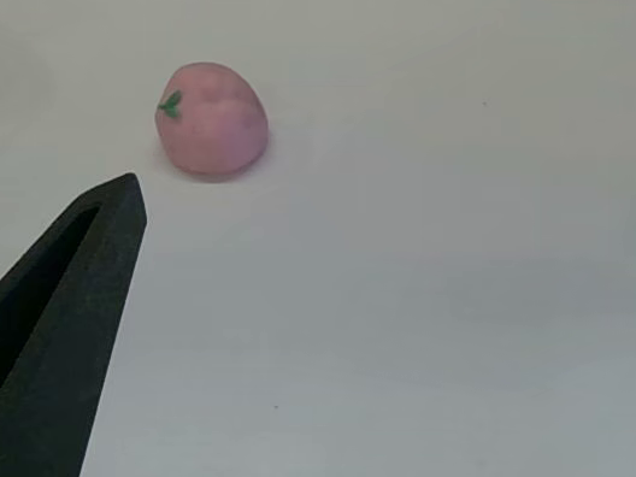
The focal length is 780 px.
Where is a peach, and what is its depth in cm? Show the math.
Location: (210, 117)
Edge pixels: (196, 62), (225, 179)
Size in pixels = √((225 − 196)² + (179 − 62)²) = 121 px
True size ≈ 6.6 cm
Depth = focal length × true size / size in pixels = 780 × 6.6 / 121 = 42.5 cm
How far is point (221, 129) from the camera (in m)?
0.408
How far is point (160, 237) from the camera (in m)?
0.388
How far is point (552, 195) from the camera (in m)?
0.408
